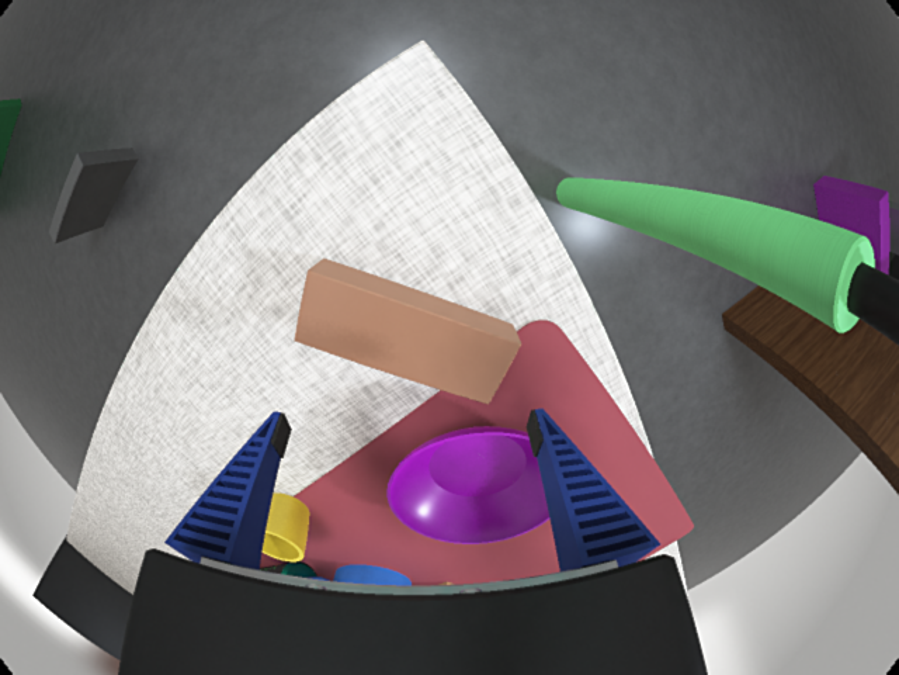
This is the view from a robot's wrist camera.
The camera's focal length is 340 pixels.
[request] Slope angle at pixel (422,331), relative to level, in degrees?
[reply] about 0°
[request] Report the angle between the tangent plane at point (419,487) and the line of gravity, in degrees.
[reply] about 48°
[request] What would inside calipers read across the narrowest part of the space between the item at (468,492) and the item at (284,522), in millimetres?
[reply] about 90 millimeters
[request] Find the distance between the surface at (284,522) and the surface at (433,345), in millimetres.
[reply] about 190 millimeters
